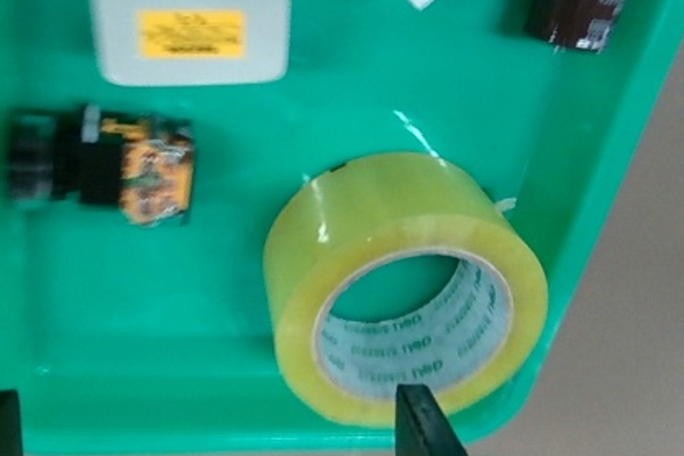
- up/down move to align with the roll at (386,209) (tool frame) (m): 0.04 up
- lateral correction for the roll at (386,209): right
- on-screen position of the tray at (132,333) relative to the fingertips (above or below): above
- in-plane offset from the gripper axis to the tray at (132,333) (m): 0.05 left, then 0.03 down
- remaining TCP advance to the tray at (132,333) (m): 0.13
